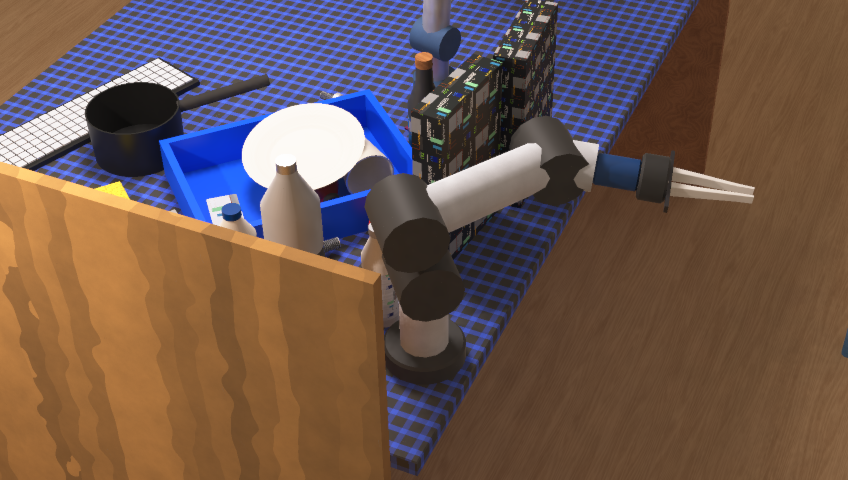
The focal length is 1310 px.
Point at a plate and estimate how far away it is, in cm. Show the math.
Location: (308, 138)
Endpoints: (244, 143), (363, 148)
Apparent size = sqrt((363 - 244)^2 + (148 - 143)^2) = 119 px
Actual size ≈ 21.5 cm
Distance from the camera = focal length * actual size / apparent size = 1310 * 21.5 / 119 = 236.7 cm
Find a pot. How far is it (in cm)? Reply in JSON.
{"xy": [142, 115], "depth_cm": 246.7}
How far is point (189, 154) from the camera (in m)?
2.339
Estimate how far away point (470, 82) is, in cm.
202.9
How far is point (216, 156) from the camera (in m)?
2.365
